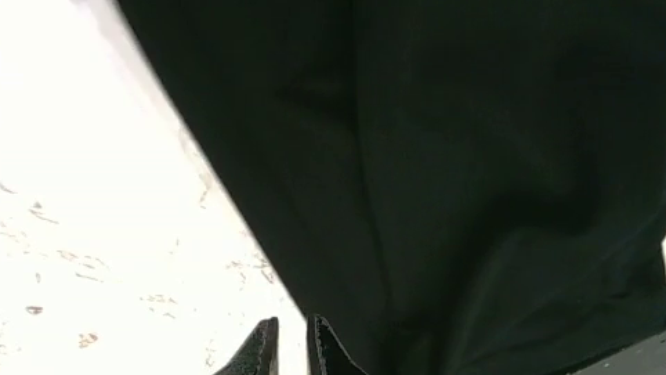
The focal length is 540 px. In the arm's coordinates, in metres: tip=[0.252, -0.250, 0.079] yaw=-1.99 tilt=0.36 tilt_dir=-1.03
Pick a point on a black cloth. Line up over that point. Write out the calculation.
Black cloth: pixel (444, 122)
Spot straight below the gripper: (254, 214)
Error right in the image ≈ 0.071 m
Error up in the image ≈ 0.030 m
Image right, in the arm's axes = (cos(yaw), sin(yaw)) = (cos(-1.99), sin(-1.99)) = (-0.407, -0.913)
Image up, in the arm's axes = (-sin(yaw), cos(yaw)) = (0.913, -0.407)
Move = error right · image right + error up · image up = 0.071 · (-0.407, -0.913) + 0.030 · (0.913, -0.407) = (-0.002, -0.077) m
Goal = tip + move = (0.252, -0.250) + (-0.002, -0.077) = (0.250, -0.327) m
Distance to move = √((-0.002)² + (-0.077)²) = 0.077 m
Lined up before the move (within 0.02 m)? 0.077 ≥ 0.02, so no
